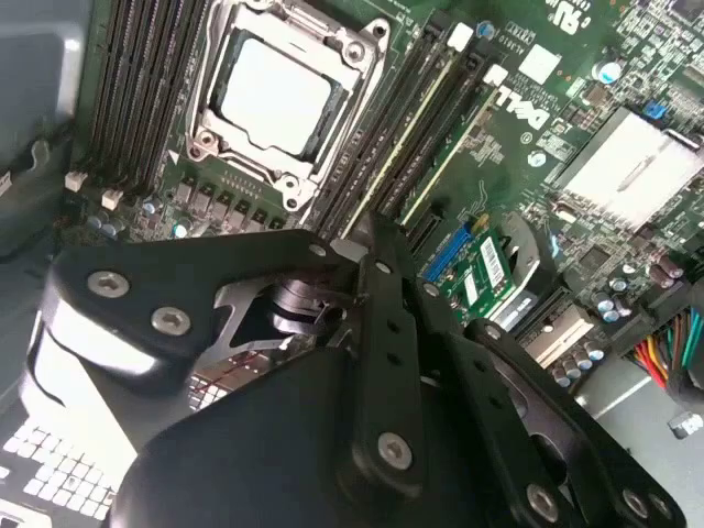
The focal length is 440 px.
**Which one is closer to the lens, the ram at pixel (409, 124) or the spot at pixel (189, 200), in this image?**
the ram at pixel (409, 124)

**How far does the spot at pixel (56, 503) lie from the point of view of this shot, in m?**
0.179 m from the camera.

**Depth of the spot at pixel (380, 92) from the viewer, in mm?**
The depth is 198 mm.

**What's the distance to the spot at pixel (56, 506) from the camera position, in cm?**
That's 17.8 cm.

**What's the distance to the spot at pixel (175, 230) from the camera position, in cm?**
It's roughly 25.0 cm from the lens.

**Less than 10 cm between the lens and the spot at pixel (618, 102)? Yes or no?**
no

